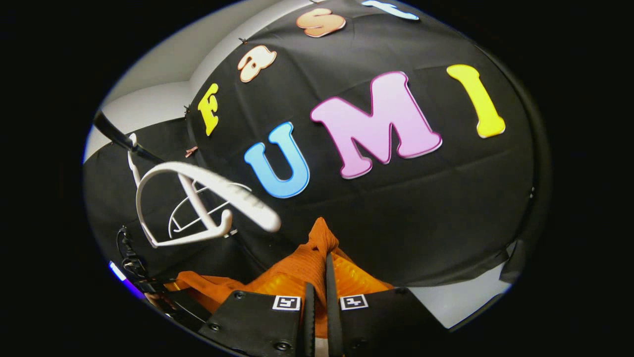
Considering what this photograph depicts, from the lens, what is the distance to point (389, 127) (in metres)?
0.389

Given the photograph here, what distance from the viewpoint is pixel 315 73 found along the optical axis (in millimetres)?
409

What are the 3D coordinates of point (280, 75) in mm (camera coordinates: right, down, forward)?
(-143, -462, 456)

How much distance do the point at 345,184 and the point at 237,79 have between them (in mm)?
757

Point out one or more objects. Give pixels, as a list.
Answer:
- garment (306, 260)

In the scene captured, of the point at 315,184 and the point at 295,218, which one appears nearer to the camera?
the point at 315,184

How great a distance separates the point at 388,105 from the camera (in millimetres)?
364

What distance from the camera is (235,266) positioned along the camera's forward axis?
0.840 m

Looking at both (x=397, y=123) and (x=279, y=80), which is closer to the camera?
(x=397, y=123)

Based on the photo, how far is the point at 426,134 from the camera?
0.348 metres

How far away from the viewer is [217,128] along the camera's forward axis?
0.688 meters

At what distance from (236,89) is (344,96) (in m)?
0.539

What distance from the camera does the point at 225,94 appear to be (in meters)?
0.589

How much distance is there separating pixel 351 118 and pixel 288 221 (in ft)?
1.855

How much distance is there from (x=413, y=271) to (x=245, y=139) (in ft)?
3.564

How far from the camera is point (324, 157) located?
1.691 feet

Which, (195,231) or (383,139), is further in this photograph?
(195,231)

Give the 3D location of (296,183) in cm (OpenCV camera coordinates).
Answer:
(-8.0, 0.1, 60.3)
